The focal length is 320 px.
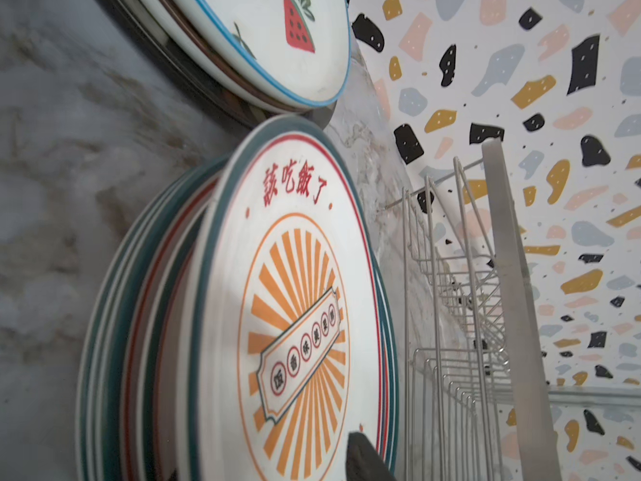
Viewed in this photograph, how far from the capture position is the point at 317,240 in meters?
0.167

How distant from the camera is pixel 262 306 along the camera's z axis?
0.114 m

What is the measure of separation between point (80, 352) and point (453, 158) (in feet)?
1.657

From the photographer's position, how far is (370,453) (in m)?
0.081

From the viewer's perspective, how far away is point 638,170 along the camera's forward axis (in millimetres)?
476

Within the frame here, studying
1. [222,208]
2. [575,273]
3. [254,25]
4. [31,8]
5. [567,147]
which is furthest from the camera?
[575,273]

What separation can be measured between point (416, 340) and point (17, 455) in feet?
1.249

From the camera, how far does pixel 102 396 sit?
0.073m

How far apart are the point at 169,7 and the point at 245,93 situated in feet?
0.145

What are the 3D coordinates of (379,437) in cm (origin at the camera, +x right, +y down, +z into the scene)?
(3.6, 11.6, 20.0)

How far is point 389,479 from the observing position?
7.2cm

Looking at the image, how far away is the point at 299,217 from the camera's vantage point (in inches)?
5.85

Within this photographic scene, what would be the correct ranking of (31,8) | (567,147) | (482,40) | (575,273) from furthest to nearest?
(575,273) > (567,147) > (482,40) > (31,8)

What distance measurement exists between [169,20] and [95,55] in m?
0.034

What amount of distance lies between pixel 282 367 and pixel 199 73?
12.1cm

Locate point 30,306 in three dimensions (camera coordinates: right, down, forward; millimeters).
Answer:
(-90, 19, 88)

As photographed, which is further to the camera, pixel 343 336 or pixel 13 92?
pixel 343 336

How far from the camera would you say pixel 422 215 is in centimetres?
54.6

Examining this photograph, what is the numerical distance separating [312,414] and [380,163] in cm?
31.0

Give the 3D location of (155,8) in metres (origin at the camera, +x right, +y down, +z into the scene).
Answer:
(-0.061, -0.078, 0.118)

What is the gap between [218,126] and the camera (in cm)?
17.8

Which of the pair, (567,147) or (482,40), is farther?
(567,147)

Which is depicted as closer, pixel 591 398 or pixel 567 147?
pixel 567 147
